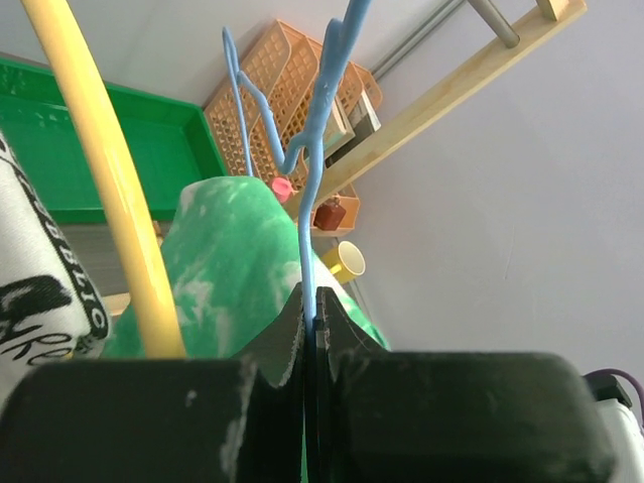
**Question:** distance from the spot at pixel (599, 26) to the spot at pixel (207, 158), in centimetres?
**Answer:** The estimated distance from the spot at pixel (207, 158) to the spot at pixel (599, 26) is 77.5 cm.

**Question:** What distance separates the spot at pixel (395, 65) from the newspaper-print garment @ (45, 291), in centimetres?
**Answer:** Measured point to point, the spot at pixel (395, 65) and the newspaper-print garment @ (45, 291) are 101.5 cm apart.

